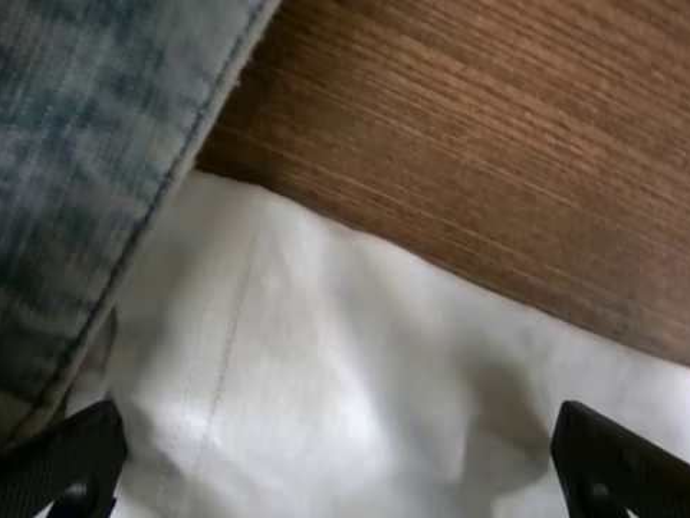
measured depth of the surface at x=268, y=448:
10.4 cm.
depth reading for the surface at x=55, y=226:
7.8 cm.
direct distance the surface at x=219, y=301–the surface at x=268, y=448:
3.5 cm.
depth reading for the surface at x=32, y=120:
7.1 cm.
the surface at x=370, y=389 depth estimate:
10.5 cm.
